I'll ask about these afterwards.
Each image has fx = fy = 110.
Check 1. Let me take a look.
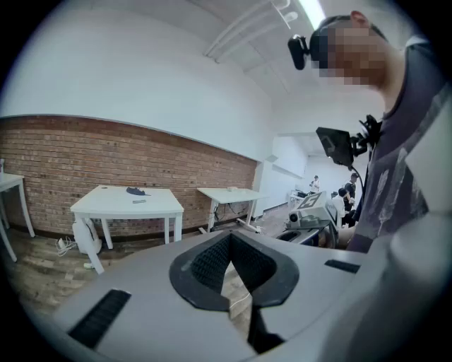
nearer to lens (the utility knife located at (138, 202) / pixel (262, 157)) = the utility knife located at (138, 202)
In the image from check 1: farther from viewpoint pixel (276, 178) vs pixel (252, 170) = pixel (276, 178)
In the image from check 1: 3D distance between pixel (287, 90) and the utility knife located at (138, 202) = 3.0 m
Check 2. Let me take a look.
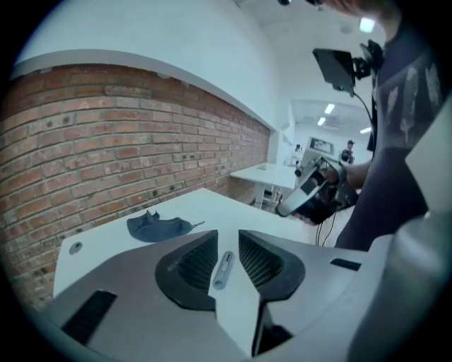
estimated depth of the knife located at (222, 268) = 0.2 m
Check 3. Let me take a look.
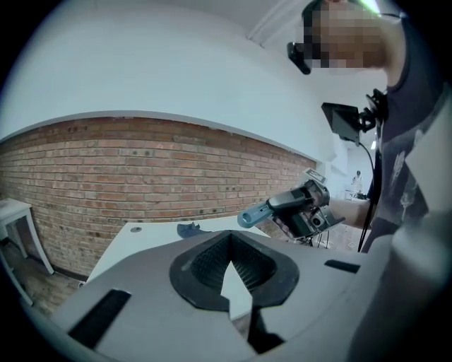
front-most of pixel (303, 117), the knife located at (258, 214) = the knife located at (258, 214)
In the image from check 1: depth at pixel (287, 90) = 1.7 m
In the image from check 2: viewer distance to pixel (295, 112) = 3.6 m
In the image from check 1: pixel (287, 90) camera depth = 1.7 m
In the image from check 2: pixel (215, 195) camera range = 0.6 m
